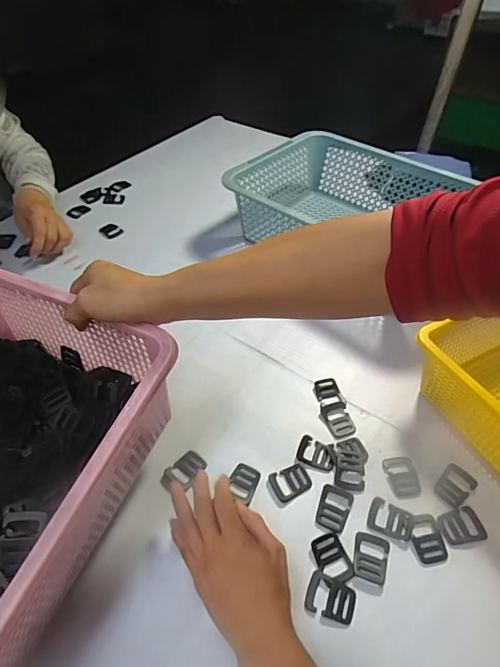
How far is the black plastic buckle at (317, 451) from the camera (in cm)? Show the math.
Edges: (297, 447), (334, 463)
True size: about 4.7 cm
Size in the image = sqrt((334 - 297)^2 + (463 - 447)^2) = 40 px
Focal length: about 390 px
Distance from the camera = focal length * true size / size in the image = 390 * 4.7 / 40 = 45.8 cm
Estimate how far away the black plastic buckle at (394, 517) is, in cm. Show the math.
Edges: (368, 511), (412, 528)
True size: about 4.9 cm
Size in the image = sqrt((412 - 368)^2 + (528 - 511)^2) = 47 px
Distance from the camera = focal length * true size / size in the image = 390 * 4.9 / 47 = 40.7 cm
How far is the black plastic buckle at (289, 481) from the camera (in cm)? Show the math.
Edges: (272, 492), (306, 471)
True size: about 4.4 cm
Size in the image = sqrt((306 - 272)^2 + (492 - 471)^2) = 40 px
Distance from the camera = focal length * true size / size in the image = 390 * 4.4 / 40 = 42.9 cm
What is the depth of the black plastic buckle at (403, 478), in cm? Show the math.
Edges: (394, 457), (410, 498)
True size: about 5.0 cm
Size in the image = sqrt((410 - 394)^2 + (498 - 457)^2) = 44 px
Distance from the camera = focal length * true size / size in the image = 390 * 5.0 / 44 = 44.3 cm
